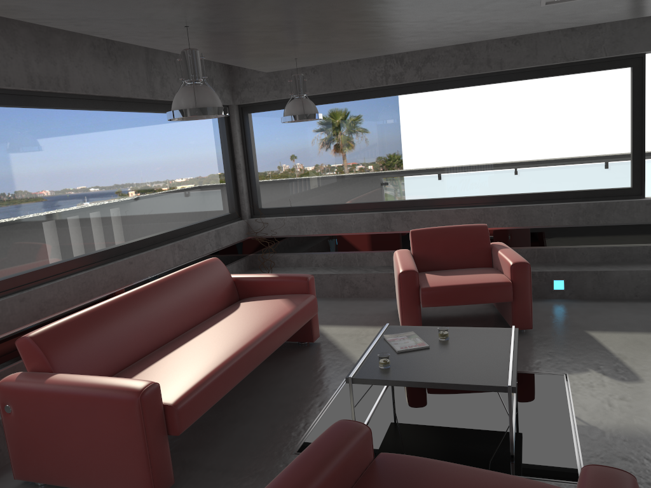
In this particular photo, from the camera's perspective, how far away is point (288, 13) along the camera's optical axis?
342cm

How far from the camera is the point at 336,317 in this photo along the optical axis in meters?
6.09

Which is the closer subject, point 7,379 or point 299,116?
point 7,379

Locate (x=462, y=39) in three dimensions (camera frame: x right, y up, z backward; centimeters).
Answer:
(120, 180, -496)

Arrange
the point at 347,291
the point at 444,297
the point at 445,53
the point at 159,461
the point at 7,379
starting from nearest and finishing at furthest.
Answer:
the point at 159,461
the point at 7,379
the point at 444,297
the point at 445,53
the point at 347,291

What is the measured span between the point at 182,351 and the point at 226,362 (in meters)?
0.46

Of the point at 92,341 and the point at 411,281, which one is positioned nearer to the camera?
the point at 92,341

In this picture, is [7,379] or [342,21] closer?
[7,379]

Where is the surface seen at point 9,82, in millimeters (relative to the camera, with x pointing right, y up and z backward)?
(-2308, 1181, -4114)

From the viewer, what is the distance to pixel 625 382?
397 centimetres

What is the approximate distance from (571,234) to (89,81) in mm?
5105

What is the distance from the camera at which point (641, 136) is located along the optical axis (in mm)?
5928

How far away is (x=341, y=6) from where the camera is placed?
337 centimetres

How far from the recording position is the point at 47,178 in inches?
181

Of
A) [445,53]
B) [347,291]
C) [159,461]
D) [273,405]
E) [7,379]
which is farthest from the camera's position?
[347,291]

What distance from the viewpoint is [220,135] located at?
723cm

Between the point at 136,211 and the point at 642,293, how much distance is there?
518 centimetres

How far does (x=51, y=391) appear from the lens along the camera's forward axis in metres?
3.12

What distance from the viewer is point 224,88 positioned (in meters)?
7.04

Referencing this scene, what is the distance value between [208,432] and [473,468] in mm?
2129

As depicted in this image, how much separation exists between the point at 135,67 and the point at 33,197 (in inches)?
68.0

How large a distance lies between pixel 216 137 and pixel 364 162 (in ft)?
6.22

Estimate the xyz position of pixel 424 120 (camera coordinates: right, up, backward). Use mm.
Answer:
(1180, 1466, -6685)
